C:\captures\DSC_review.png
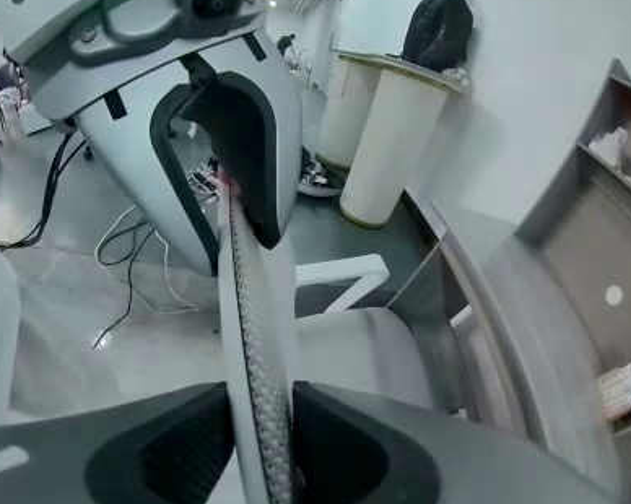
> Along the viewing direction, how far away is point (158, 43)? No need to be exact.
Maybe 61 millimeters.
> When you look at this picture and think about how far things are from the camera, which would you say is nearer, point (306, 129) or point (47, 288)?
Point (47, 288) is closer to the camera.
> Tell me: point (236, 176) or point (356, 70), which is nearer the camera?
Point (236, 176) is in front.
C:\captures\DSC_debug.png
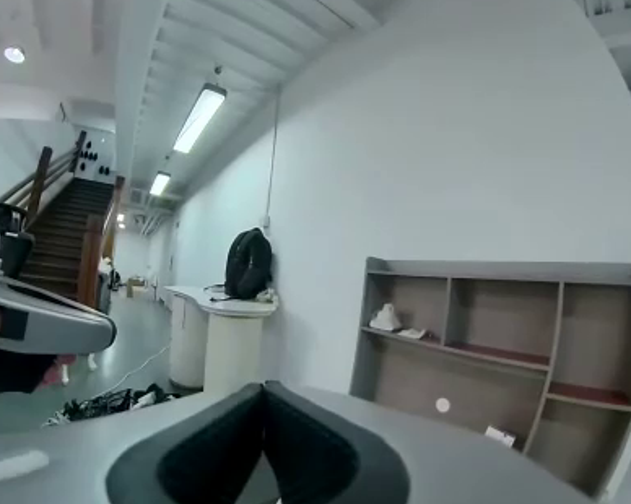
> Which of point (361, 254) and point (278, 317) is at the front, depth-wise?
Point (361, 254), it seems.
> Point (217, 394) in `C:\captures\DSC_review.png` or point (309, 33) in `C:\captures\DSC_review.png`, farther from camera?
Point (309, 33) in `C:\captures\DSC_review.png` is farther.
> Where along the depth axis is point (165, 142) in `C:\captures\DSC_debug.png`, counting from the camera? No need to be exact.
Its depth is about 2808 millimeters.
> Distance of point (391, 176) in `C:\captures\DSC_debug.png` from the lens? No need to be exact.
About 1087 millimeters from the camera.
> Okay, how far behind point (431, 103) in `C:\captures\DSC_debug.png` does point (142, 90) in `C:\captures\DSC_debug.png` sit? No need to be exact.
Roughly 635 millimeters farther from the camera.
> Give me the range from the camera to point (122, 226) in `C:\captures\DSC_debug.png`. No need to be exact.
The depth is 4003 millimeters.
